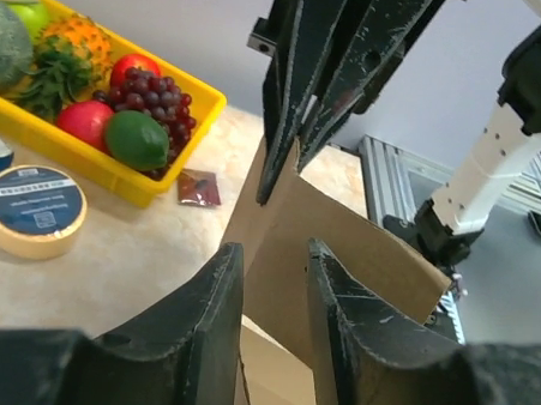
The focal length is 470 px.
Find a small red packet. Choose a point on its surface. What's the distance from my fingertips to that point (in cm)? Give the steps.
Where the fingertips would meet: pixel (273, 251), depth: about 14.9 cm
Small red packet: pixel (198, 189), depth: about 67.8 cm
Ahead = object depth - fingertip depth = 67.8 - 14.9 = 52.9 cm
Right of the fingertips: about -10.4 cm
Down from the fingertips: about -2.1 cm
Straight-line distance = sqrt(ahead^2 + right^2 + down^2) = sqrt(52.9^2 + (-10.4)^2 + (-2.1)^2) = 54.0 cm
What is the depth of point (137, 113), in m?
0.56
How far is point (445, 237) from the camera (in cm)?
64.0
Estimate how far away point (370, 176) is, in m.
0.88
